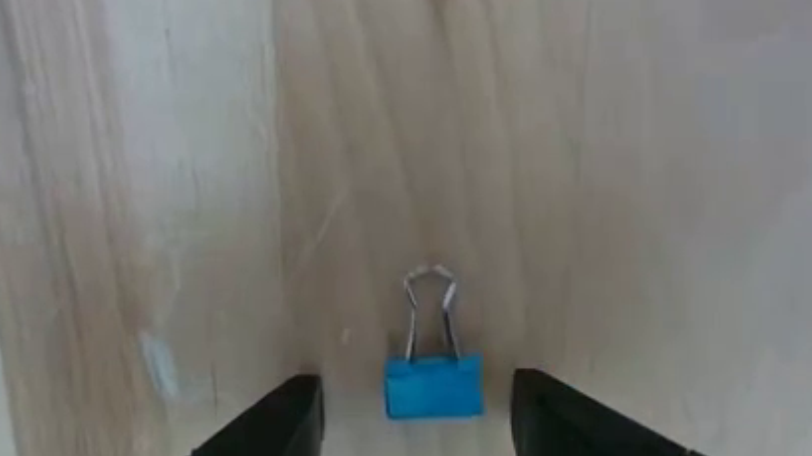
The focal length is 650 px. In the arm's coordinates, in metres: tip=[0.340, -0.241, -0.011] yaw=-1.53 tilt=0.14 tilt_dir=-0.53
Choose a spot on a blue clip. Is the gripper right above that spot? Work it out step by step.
Blue clip: at (432, 387)
Spot straight below the gripper: (409, 392)
Error right in the image ≈ 0.002 m
Error up in the image ≈ 0.005 m
Image right, in the arm's axes = (cos(yaw), sin(yaw)) = (cos(-1.53), sin(-1.53)) = (0.041, -0.999)
Image up, in the arm's axes = (-sin(yaw), cos(yaw)) = (0.999, 0.041)
Move = error right * image right + error up * image up = 0.002 * (0.041, -0.999) + 0.005 * (0.999, 0.041) = (0.005, -0.002) m
Target = tip + move = (0.340, -0.241) + (0.005, -0.002) = (0.345, -0.243) m
Length of the move = sqrt(0.005^2 + (-0.002)^2) = 0.005 m
Lined up (within 0.02 m)? 0.005 < 0.02, so yes
